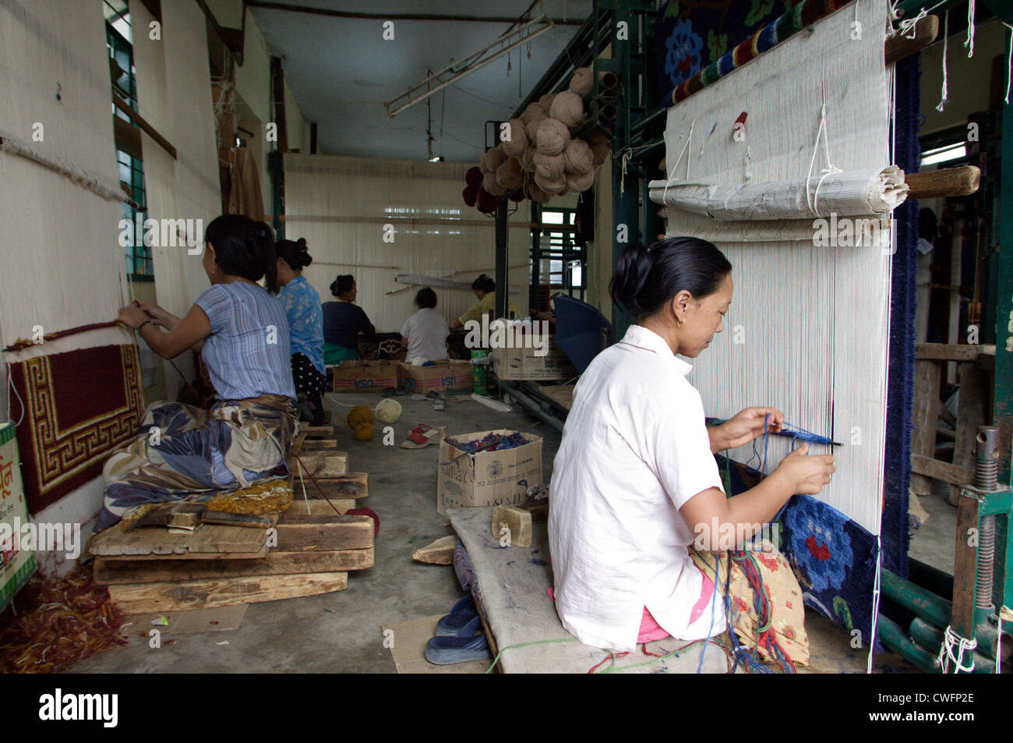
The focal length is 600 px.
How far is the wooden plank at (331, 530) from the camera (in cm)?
205.5
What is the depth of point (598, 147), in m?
3.107
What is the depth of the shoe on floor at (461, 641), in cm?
166.1
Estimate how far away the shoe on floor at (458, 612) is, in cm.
182.9
